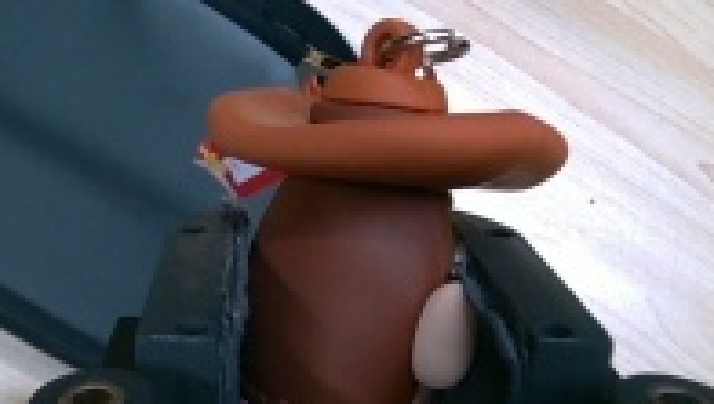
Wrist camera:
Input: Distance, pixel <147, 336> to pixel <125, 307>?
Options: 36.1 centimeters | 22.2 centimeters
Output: 22.2 centimeters
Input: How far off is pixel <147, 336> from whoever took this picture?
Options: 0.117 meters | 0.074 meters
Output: 0.074 meters
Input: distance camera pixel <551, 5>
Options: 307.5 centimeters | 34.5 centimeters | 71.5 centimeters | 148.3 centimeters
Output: 34.5 centimeters
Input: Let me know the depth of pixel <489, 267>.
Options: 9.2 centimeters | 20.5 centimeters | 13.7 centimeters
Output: 9.2 centimeters
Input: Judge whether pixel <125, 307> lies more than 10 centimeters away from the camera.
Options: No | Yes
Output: Yes
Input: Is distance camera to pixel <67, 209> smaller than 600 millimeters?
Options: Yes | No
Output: Yes
